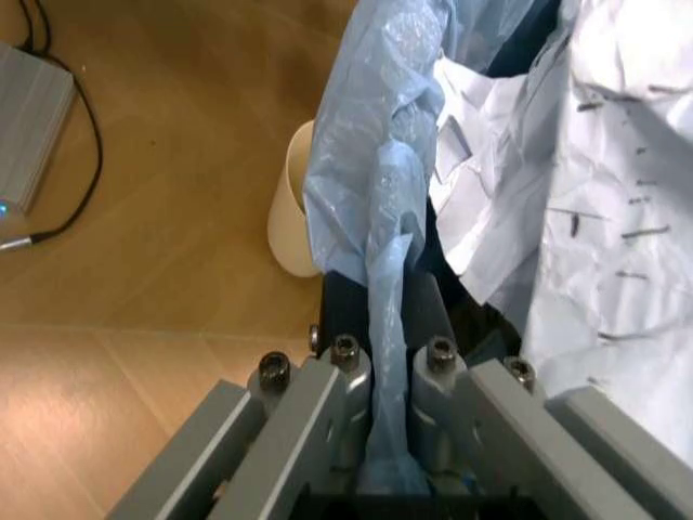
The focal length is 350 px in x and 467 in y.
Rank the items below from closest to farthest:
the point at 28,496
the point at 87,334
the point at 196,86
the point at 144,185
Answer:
the point at 28,496, the point at 87,334, the point at 144,185, the point at 196,86

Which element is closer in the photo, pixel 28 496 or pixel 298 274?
pixel 28 496

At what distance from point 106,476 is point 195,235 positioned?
402 millimetres

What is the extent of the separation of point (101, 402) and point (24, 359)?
0.14m

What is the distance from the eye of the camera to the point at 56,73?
744mm

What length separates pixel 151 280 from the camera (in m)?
0.77

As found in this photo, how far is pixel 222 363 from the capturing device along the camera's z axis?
2.589 feet

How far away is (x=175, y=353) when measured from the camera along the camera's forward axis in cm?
75.1

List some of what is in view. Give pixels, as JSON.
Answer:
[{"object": "paper cup", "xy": [295, 205]}]

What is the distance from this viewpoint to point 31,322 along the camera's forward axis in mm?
659

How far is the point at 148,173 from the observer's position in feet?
2.69

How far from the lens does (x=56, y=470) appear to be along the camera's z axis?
0.62m

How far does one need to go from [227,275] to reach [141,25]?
21.58 inches

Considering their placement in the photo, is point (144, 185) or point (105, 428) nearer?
point (105, 428)

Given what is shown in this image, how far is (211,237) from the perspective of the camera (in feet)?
2.79

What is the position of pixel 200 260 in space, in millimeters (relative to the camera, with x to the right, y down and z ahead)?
(-336, -4, 826)

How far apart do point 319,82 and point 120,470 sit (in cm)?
93.9

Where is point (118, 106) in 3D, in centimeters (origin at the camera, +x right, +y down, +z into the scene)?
(-53.5, -27.7, 82.7)
